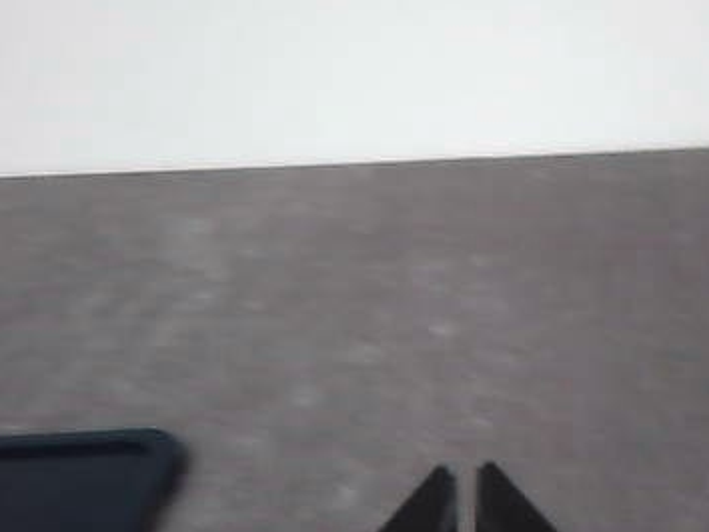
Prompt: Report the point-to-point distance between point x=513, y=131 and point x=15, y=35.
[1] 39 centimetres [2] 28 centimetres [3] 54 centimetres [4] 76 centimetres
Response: [1]

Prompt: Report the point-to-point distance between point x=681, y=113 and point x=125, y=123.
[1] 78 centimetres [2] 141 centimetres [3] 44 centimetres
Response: [3]

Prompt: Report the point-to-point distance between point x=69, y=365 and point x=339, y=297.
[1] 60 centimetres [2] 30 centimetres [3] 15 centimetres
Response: [3]

